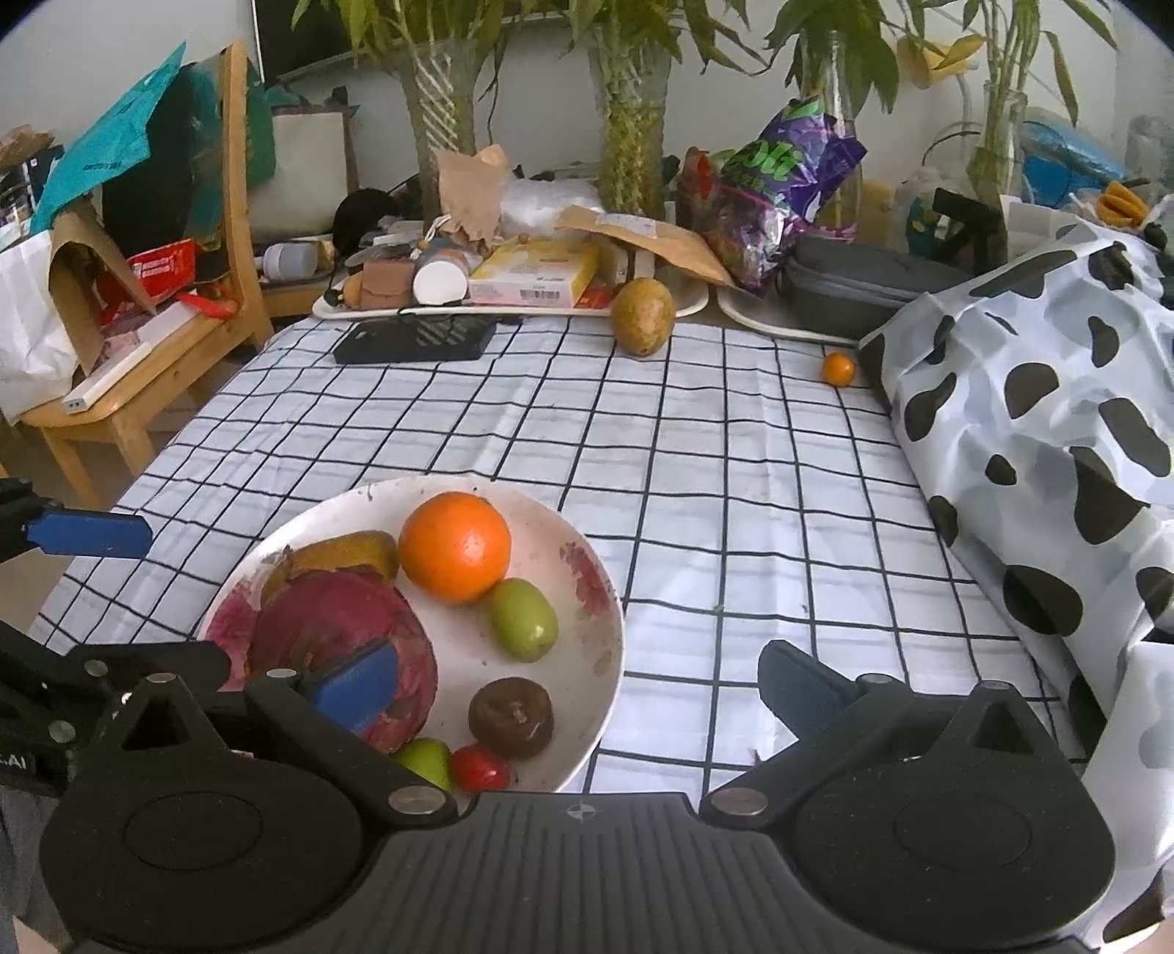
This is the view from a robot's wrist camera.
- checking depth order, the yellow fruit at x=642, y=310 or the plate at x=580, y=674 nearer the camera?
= plate
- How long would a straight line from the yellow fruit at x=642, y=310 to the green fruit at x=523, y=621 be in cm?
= 27.7
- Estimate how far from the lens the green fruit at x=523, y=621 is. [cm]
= 22.5
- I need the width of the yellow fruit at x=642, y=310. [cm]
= 5.1
